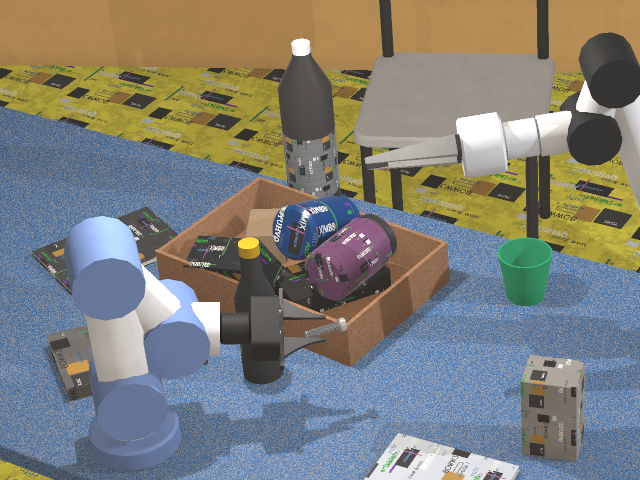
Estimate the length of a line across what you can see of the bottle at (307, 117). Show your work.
Physical size ≈ 8.5 cm
Edges: (281, 120), (333, 116)
Size in pixels = √((333 - 281)² + (120 - 116)²) = 52 px
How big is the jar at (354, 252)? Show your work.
Physical size ≈ 15.0 cm
Edges: (313, 286), (388, 226)
Size in pixels = √((388 - 313)² + (286 - 226)²) = 96 px
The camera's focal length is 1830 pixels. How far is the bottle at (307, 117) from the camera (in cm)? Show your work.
Depth = focal length × physical size / size in pixels = 1830 × 8.5 / 52 = 299.1 cm
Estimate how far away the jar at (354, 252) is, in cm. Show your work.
Depth = focal length × physical size / size in pixels = 1830 × 15.0 / 96 = 285.9 cm
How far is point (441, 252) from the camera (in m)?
2.833
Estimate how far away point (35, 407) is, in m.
2.693
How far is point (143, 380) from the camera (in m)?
2.498
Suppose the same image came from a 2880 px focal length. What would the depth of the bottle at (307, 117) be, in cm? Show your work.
Depth = focal length × physical size / size in pixels = 2880 × 8.5 / 52 = 470.8 cm
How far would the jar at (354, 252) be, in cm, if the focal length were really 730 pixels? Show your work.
Depth = focal length × physical size / size in pixels = 730 × 15.0 / 96 = 114.1 cm
